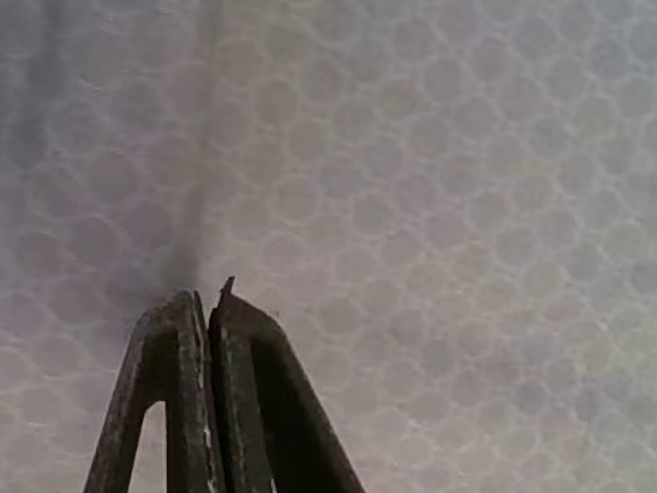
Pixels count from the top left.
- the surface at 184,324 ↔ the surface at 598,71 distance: 87 millimetres
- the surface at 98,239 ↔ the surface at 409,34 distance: 59 millimetres
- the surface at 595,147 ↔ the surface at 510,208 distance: 18 millimetres
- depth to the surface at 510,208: 166 millimetres
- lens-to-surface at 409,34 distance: 155 millimetres
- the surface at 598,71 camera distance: 169 millimetres
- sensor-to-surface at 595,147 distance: 171 millimetres
